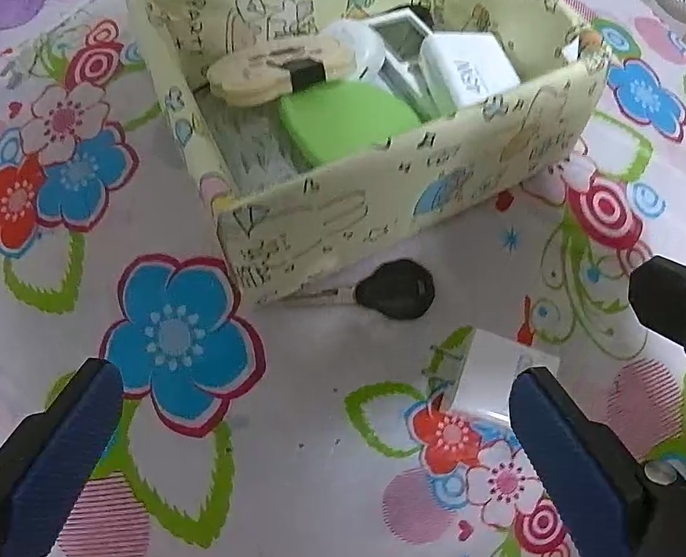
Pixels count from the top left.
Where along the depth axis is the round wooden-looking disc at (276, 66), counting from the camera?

213 millimetres

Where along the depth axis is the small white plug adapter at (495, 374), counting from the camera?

204 millimetres

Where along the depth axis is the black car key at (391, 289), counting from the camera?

238 millimetres

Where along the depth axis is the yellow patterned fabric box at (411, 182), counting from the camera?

179 millimetres

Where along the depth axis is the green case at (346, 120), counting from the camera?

217 millimetres

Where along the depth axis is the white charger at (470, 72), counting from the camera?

222 millimetres

